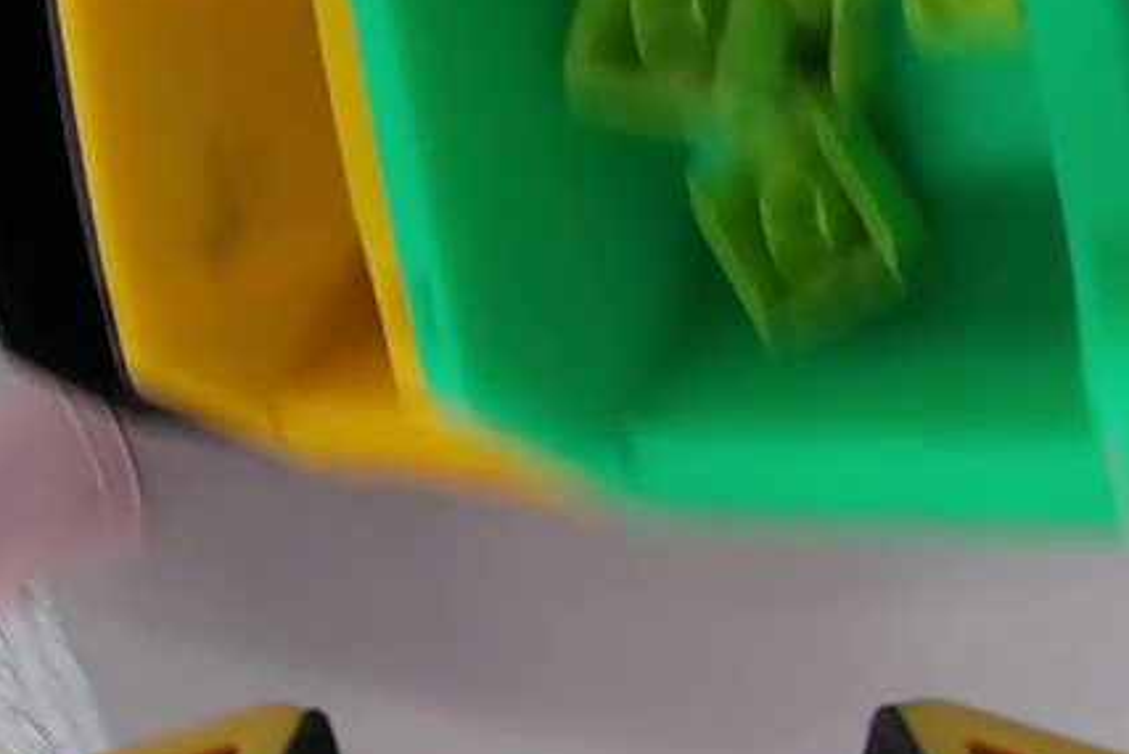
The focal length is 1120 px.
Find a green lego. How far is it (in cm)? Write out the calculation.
Location: (807, 223)
Opposite edges: (725, 272), (897, 175)
Apparent size = √((897 - 725)² + (272 - 175)²) = 197 px
Physical size ≈ 3.6 cm
Distance from the camera = focal length × physical size / apparent size = 1120 × 3.6 / 197 = 20.5 cm
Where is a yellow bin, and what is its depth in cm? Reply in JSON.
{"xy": [263, 324], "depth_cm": 28.8}
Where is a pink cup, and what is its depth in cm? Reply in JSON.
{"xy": [19, 485], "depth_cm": 42.3}
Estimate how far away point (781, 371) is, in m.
0.21
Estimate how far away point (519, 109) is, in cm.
19.8
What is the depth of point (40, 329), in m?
0.35
